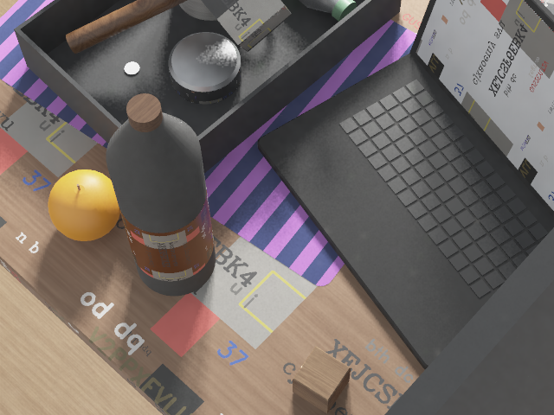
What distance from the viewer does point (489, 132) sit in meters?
1.319

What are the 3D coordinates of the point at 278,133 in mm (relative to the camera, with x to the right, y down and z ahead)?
(2, -85, 1338)

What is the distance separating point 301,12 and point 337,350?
442mm

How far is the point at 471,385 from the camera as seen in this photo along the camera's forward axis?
67.8cm

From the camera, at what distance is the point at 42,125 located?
53.61 inches

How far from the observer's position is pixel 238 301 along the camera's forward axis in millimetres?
1255

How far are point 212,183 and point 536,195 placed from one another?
36.4 cm

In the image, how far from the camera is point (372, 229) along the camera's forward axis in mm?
1279

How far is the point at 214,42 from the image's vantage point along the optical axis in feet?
4.484

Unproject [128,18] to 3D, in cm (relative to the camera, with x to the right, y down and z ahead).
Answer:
(-17.1, -21.8, 133.7)

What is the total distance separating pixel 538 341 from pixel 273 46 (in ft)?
2.187

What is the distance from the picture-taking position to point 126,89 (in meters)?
1.380

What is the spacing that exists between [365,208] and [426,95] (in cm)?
16.7

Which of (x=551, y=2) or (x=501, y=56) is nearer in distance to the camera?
(x=501, y=56)

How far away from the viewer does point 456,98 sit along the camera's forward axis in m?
1.346

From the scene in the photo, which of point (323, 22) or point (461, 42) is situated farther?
point (323, 22)
